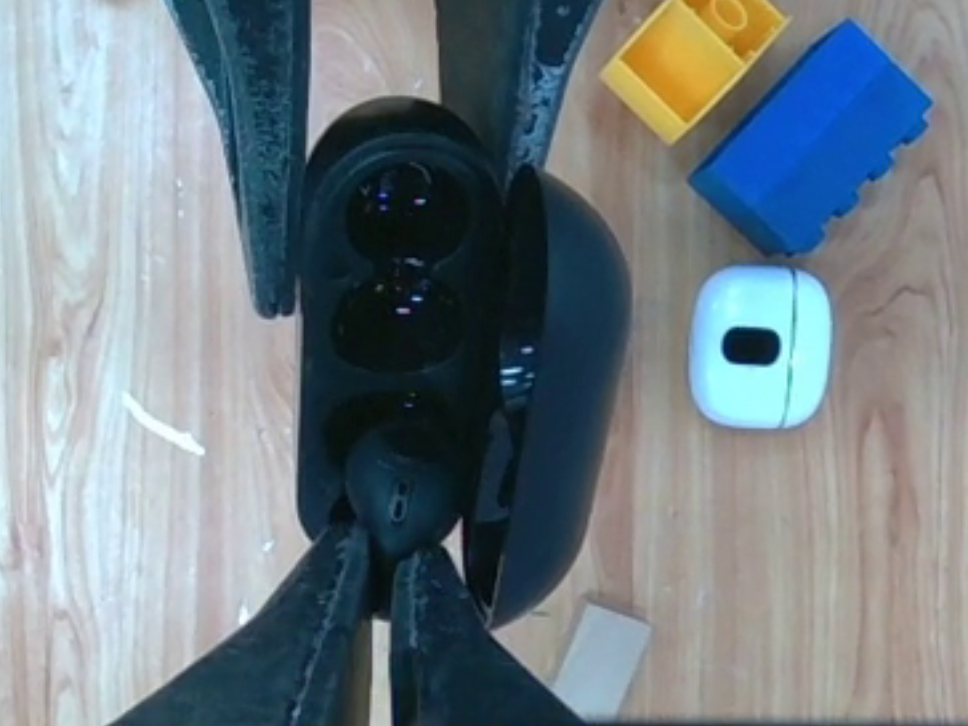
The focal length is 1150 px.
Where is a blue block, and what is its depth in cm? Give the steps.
Pixel: (820, 136)
Opposite edges: (737, 226), (893, 62)
Span in pixels = √((893 - 737)² + (226 - 62)²) = 226 px
Real span ≈ 6.9 cm
Distance = focal length × real span / span in pixels = 1150 × 6.9 / 226 = 35.1 cm
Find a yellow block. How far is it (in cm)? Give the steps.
Pixel: (711, 27)
Opposite edges: (656, 11), (730, 85)
Span in pixels = √((730 - 656)² + (85 - 11)²) = 105 px
Real span ≈ 3.1 cm
Distance = focal length × real span / span in pixels = 1150 × 3.1 / 105 = 34.0 cm
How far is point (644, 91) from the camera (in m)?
0.344
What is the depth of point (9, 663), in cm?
39.9
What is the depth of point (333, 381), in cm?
14.1
